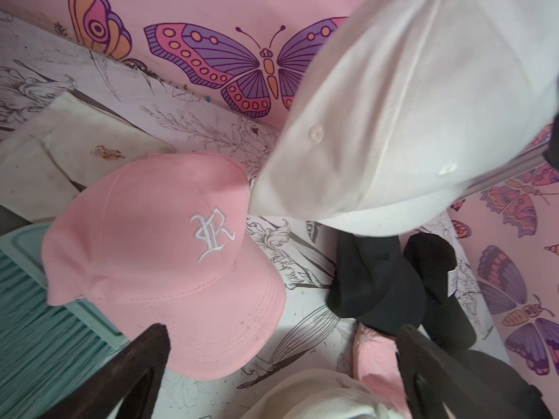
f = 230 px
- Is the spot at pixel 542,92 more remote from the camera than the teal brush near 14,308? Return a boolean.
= False
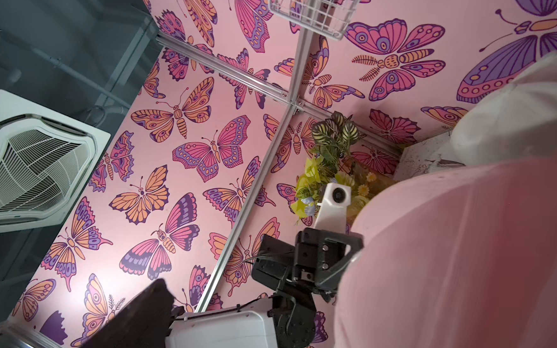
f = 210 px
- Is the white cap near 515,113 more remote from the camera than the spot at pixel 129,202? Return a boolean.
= False
